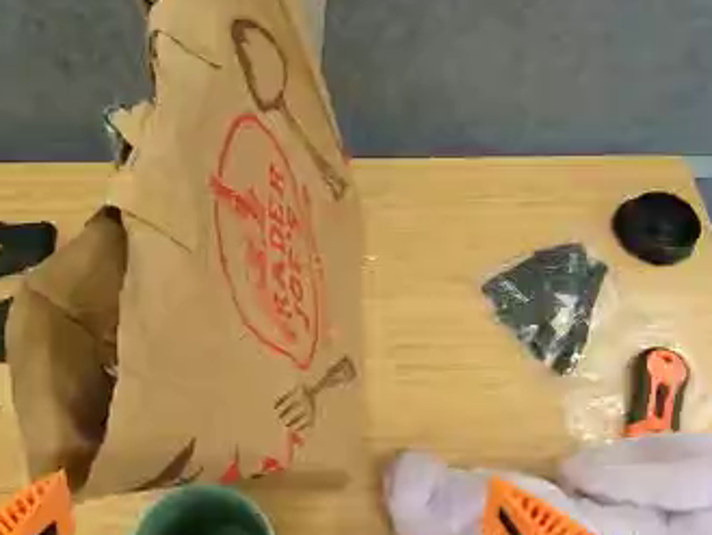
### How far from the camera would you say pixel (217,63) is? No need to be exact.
32cm.

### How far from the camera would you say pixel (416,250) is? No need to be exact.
62cm.

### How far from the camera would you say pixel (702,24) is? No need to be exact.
65cm.

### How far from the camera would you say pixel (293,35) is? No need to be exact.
40cm.

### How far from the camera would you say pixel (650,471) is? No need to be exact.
37cm.

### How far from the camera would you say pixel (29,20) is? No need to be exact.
52cm.

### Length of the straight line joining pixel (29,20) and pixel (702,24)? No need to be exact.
68cm.

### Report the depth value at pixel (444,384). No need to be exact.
53cm.

